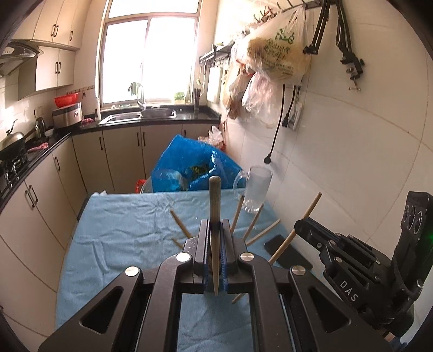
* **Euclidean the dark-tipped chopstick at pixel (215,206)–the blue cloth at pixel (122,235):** 44.1 centimetres
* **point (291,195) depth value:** 65.2 centimetres
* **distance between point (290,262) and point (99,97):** 228.8 centimetres
